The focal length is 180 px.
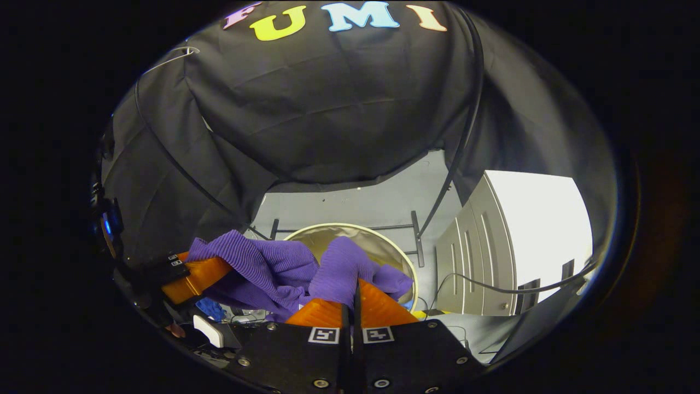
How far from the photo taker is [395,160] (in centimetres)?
102.8

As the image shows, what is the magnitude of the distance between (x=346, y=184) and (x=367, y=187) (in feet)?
0.436

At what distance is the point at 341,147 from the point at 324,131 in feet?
0.481

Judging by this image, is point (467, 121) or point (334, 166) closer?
point (467, 121)

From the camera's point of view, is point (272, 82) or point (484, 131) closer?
point (272, 82)

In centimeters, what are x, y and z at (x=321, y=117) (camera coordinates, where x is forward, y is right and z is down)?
(81.9, -15.8, -50.7)

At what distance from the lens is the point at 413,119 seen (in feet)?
2.769

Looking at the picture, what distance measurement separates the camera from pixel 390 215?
88.6 cm

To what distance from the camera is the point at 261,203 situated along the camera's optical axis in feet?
3.757

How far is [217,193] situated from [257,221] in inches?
13.93

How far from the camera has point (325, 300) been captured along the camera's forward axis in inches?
4.02

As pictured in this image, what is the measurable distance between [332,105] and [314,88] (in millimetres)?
143

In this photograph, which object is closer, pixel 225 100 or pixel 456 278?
pixel 456 278

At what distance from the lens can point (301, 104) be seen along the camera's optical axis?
0.759 m

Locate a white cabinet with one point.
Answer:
(525,235)

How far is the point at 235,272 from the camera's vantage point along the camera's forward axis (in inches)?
5.37

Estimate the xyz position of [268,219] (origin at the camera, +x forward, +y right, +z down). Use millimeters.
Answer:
(1048, -543, 134)

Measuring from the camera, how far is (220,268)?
113 mm

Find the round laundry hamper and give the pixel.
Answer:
(402, 257)
